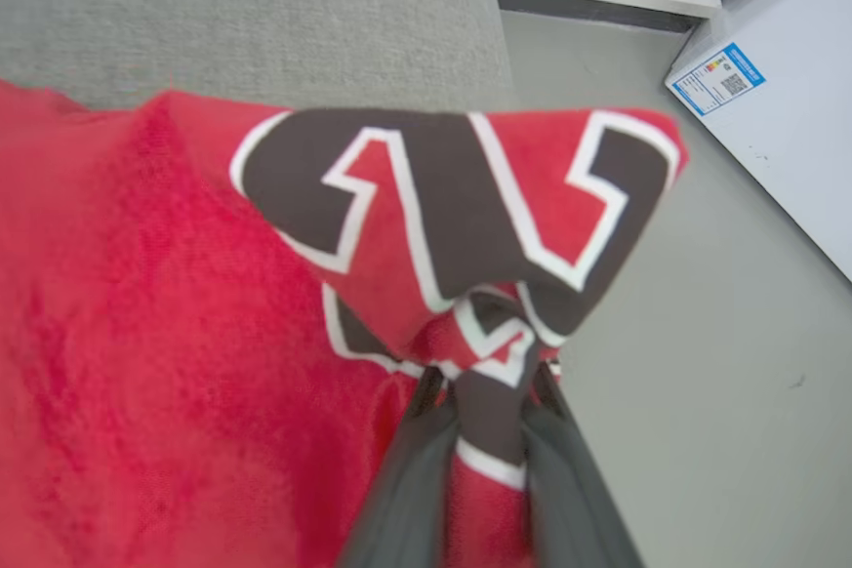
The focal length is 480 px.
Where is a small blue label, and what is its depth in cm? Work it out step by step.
Pixel: (717, 79)
Edge pixels: (686, 102), (749, 61)
Apparent size = √((749 - 686)² + (102 - 61)²) = 75 px
True size ≈ 10.7 cm
Depth = focal length · true size / apparent size = 480 · 10.7 / 75 = 68.5 cm
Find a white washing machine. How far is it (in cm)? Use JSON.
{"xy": [833, 167], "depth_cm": 72.8}
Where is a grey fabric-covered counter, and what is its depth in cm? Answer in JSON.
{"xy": [200, 19], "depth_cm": 16.8}
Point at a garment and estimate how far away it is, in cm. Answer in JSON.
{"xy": [101, 360], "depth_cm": 13.0}
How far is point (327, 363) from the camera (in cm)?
14.3
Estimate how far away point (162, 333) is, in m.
0.134
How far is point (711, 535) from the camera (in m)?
0.680
